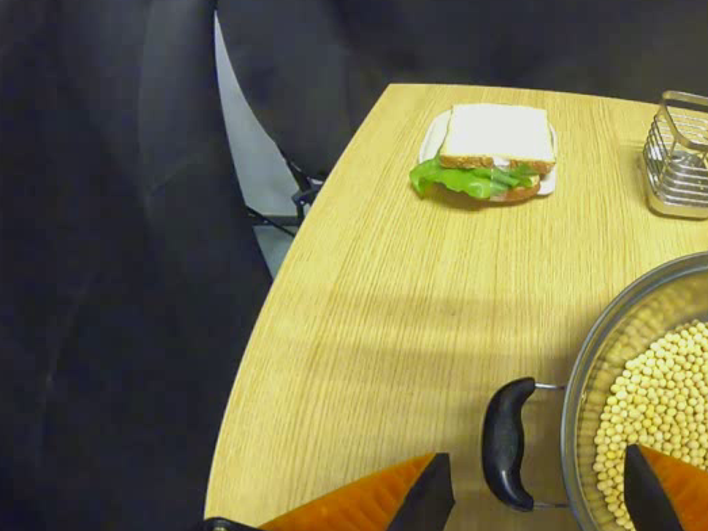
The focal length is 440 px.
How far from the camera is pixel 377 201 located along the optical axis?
15.37 inches

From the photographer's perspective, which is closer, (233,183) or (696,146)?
(696,146)

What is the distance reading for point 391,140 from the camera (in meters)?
0.453

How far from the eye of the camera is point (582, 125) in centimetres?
42.7

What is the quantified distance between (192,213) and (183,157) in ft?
0.291

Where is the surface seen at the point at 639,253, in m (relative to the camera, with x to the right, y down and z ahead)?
(0.229, -0.010, 0.295)

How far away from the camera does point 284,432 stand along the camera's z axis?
26.6 centimetres

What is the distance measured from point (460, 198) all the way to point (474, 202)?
0.014 metres

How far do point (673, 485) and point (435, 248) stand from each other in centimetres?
27.3

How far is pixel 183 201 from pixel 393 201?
0.337m

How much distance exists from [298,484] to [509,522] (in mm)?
129

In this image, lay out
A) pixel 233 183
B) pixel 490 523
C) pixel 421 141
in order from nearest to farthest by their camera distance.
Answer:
1. pixel 490 523
2. pixel 421 141
3. pixel 233 183

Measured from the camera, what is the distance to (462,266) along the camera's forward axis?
32.5cm

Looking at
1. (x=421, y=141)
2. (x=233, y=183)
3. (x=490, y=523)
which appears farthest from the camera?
(x=233, y=183)

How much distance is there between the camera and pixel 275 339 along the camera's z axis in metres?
0.313

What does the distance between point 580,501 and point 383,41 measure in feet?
2.071

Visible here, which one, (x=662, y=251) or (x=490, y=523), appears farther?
(x=662, y=251)

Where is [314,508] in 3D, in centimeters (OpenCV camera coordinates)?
(-1.9, 7.7, 10.8)

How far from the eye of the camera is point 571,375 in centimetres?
18.0

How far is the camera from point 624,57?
43.1cm

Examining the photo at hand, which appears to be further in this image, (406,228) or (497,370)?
(406,228)

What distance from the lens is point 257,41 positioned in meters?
0.551

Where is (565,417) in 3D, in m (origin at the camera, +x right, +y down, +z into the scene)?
(0.091, 0.082, 0.171)
